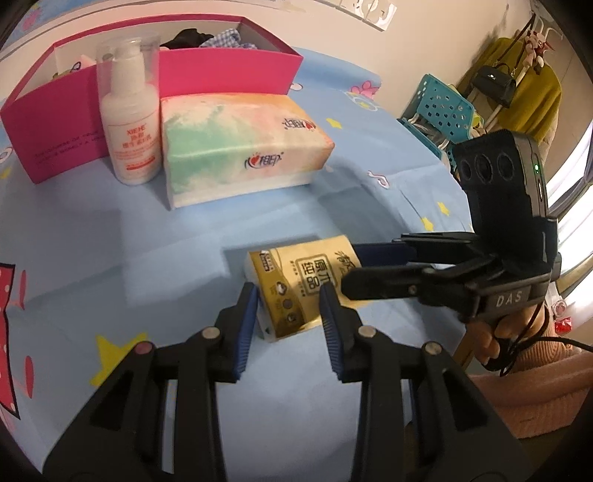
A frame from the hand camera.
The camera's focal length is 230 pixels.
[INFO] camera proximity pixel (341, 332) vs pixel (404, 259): Pixel (341, 332).
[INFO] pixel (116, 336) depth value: 10 centimeters.
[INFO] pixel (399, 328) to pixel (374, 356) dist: 12 centimeters.
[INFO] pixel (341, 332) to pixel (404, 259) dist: 11 centimeters.
